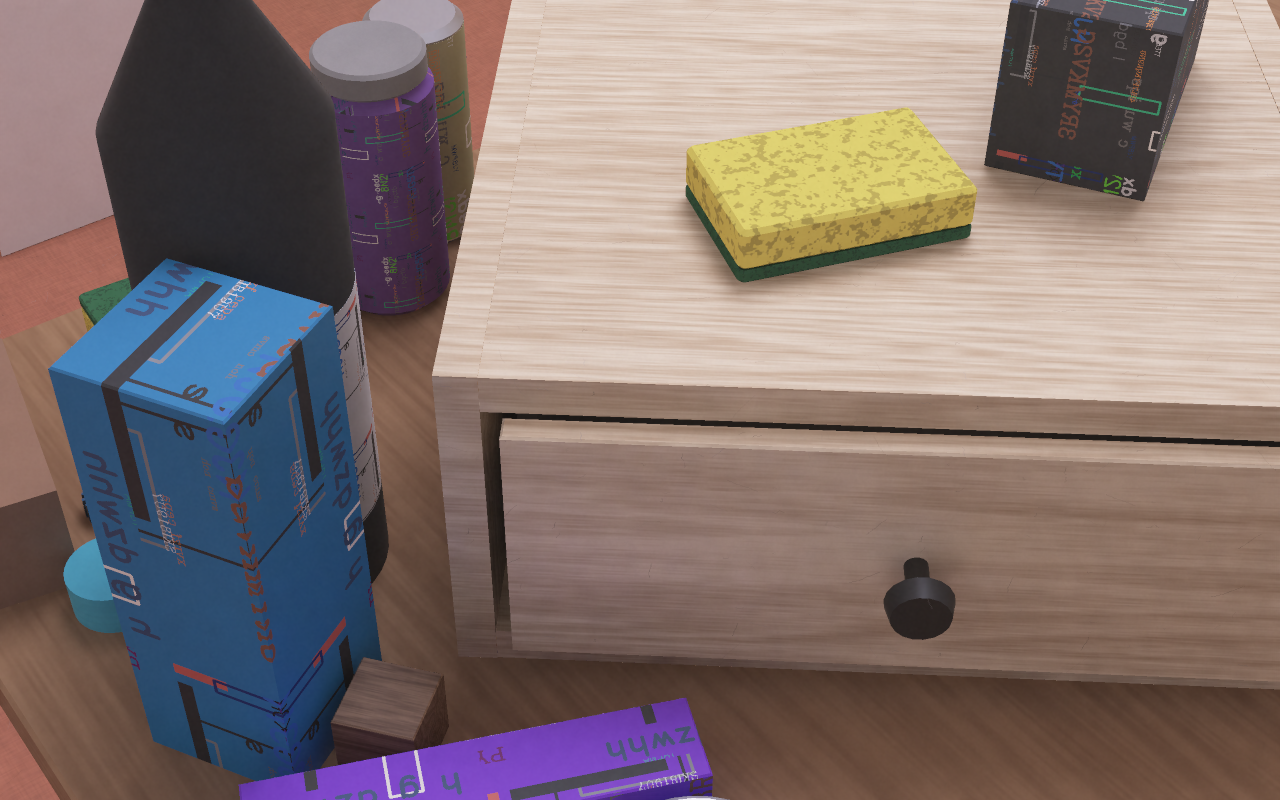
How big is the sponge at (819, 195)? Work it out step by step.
Physical span ≈ 10.8 cm
Edges: (699, 217), (960, 170)
Apparent span = √((960 − 699)² + (217 − 170)²) = 265 px
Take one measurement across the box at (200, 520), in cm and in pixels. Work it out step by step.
Physical span ≈ 9.8 cm
Edges: (95, 535), (359, 499)
Apparent span = √((359 − 95)² + (535 − 499)²) = 266 px
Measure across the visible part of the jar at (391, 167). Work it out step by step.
Physical span ≈ 15.3 cm
Edges: (361, 21), (420, 308)
Apparent span = √((420 − 361)² + (308 − 21)²) = 293 px
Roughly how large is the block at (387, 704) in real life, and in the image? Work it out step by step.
Physical span ≈ 4.5 cm
Edges: (334, 714), (445, 694)
Apparent span = √((445 − 334)² + (714 − 694)²) = 113 px
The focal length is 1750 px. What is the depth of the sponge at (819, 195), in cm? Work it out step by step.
Distance = focal length × physical span / apparent span = 1750 × 10.8 / 265 = 71.3 cm
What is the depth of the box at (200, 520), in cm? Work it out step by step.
Distance = focal length × physical span / apparent span = 1750 × 9.8 / 266 = 64.5 cm
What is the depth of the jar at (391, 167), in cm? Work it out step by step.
Distance = focal length × physical span / apparent span = 1750 × 15.3 / 293 = 91.4 cm
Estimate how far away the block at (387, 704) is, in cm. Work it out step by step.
Distance = focal length × physical span / apparent span = 1750 × 4.5 / 113 = 69.7 cm
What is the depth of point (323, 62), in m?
0.852
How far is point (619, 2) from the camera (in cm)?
87.5
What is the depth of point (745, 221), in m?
0.691
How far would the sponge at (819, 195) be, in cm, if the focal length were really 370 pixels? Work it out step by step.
Distance = focal length × physical span / apparent span = 370 × 10.8 / 265 = 15.1 cm
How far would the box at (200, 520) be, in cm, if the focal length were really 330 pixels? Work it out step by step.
Distance = focal length × physical span / apparent span = 330 × 9.8 / 266 = 12.2 cm
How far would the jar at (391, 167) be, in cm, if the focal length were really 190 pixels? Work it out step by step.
Distance = focal length × physical span / apparent span = 190 × 15.3 / 293 = 9.9 cm
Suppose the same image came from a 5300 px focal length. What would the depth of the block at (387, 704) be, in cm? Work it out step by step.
Distance = focal length × physical span / apparent span = 5300 × 4.5 / 113 = 211.1 cm
